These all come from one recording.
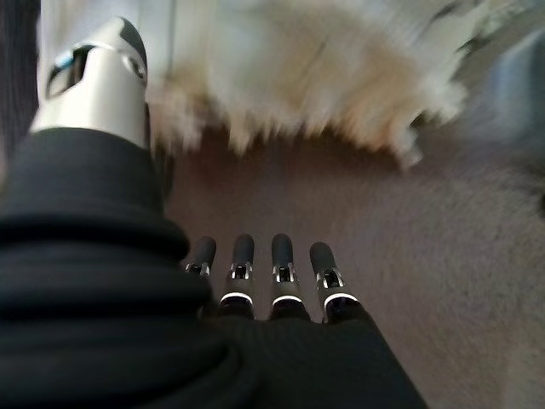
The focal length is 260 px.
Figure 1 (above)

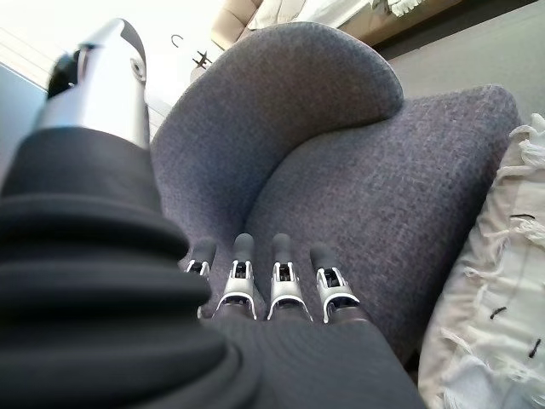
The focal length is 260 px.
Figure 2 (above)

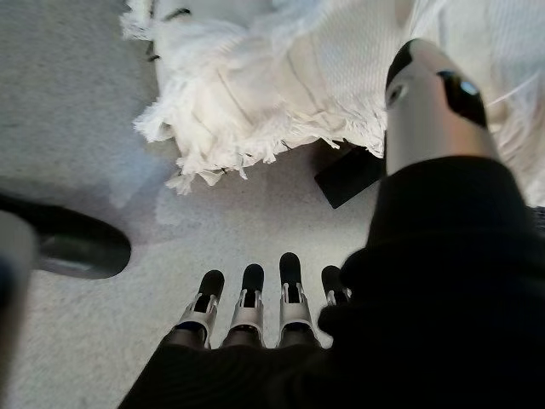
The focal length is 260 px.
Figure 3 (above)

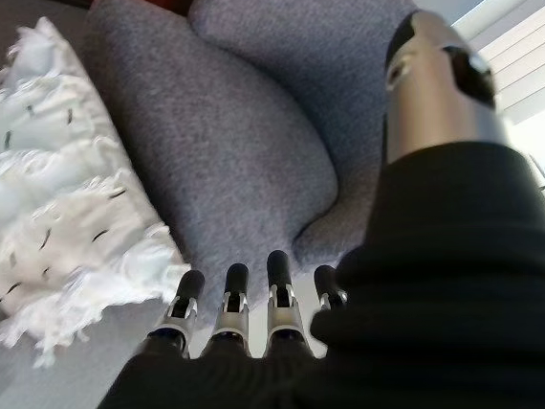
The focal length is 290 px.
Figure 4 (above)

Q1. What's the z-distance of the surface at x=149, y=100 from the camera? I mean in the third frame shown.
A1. 33.4 cm.

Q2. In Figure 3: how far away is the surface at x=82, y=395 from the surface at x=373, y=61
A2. 46.4 cm.

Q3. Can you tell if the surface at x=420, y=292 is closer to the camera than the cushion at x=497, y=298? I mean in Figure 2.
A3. No.

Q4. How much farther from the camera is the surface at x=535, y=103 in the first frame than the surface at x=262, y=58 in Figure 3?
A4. 12.0 cm.

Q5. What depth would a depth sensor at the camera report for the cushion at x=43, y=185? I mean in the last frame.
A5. 36.3 cm.

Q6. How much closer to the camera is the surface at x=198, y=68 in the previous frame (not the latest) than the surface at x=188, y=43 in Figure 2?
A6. 174.4 cm.

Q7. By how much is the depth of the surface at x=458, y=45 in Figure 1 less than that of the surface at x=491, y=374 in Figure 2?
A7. 7.5 cm.

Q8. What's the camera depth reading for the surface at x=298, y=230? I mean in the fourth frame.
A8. 59.2 cm.

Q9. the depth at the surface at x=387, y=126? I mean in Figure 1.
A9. 29.0 cm.

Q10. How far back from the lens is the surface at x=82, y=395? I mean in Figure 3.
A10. 32.7 cm.

